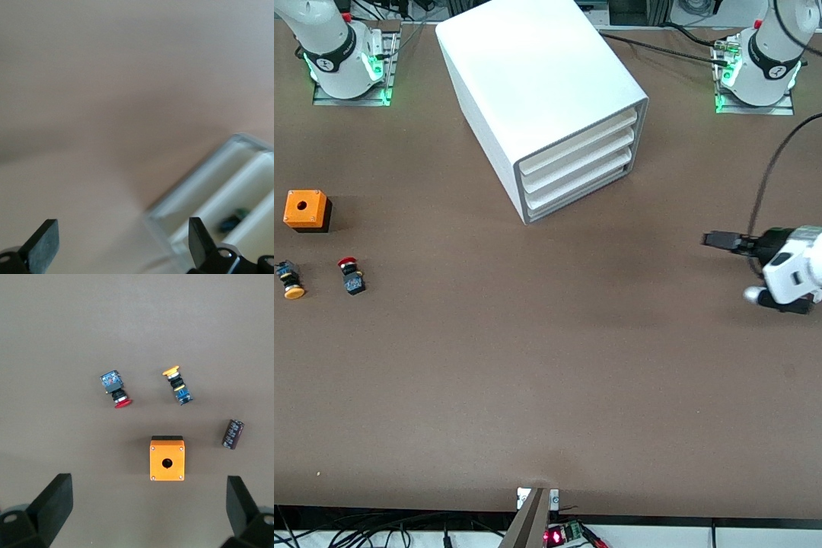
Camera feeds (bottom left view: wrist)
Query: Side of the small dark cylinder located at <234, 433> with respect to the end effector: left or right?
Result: right
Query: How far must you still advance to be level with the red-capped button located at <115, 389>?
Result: around 39.8cm
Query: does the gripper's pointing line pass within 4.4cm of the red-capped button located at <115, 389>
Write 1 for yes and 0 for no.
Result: 0
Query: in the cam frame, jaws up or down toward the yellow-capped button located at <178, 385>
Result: up
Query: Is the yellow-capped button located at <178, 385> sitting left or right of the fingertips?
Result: right
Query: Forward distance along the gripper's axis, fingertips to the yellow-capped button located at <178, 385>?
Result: around 39.7cm
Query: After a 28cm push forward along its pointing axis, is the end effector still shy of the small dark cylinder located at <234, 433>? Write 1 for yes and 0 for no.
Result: 1
